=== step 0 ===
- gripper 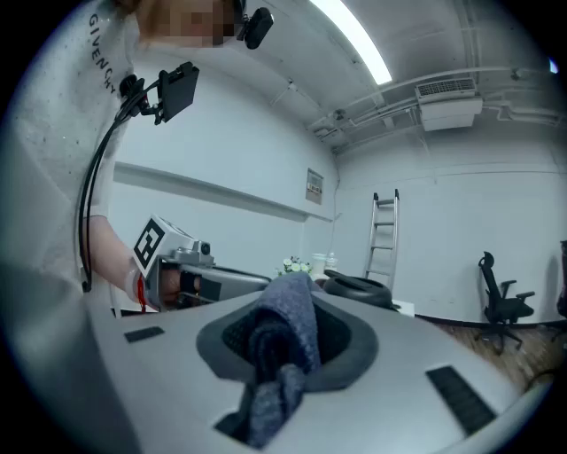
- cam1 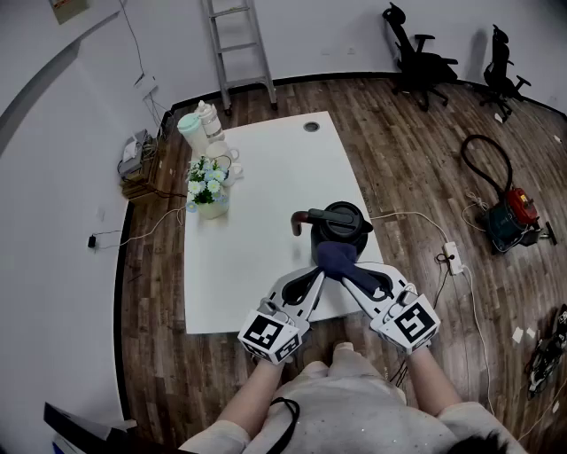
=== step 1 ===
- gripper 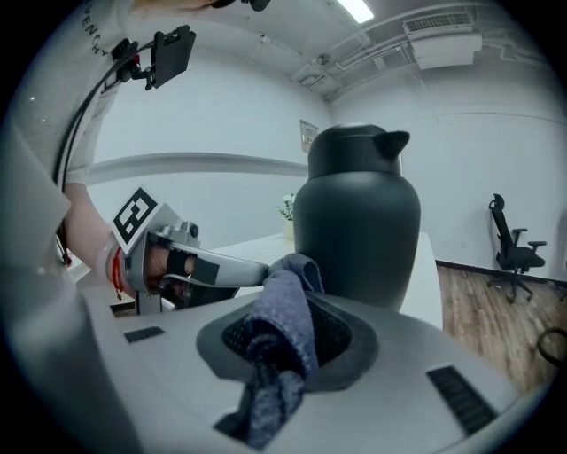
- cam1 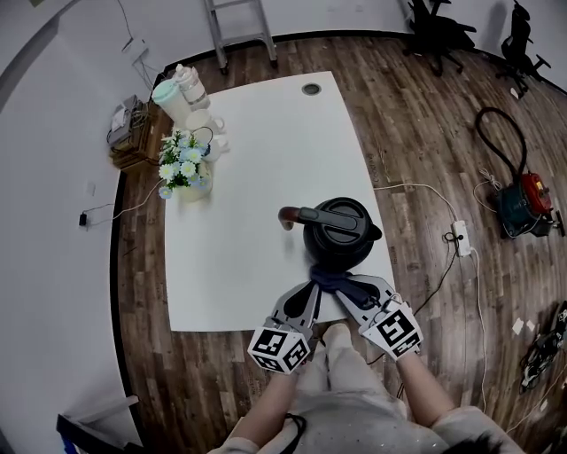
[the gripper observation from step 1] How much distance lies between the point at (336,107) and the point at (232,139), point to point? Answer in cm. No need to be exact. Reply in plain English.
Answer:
Best guess: 225cm.
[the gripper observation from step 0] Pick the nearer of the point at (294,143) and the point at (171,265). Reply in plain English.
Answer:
Should be the point at (171,265).
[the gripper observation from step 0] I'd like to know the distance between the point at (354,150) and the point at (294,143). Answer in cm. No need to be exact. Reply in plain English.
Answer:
I'd say 140cm.
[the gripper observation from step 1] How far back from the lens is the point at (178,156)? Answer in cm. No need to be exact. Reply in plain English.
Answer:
Maybe 102cm.
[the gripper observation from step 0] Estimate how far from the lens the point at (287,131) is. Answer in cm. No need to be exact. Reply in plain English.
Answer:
It's 186cm away.
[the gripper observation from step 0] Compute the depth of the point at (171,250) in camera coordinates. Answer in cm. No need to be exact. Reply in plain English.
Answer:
14cm, roughly.
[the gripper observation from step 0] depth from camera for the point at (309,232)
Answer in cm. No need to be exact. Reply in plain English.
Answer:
223cm or so.
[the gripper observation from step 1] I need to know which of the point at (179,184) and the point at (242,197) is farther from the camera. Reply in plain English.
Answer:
The point at (242,197), I'd say.
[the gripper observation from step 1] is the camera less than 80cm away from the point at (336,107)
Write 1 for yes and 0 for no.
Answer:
0
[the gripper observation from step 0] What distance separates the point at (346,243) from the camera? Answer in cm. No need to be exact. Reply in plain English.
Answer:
Depth: 228cm.
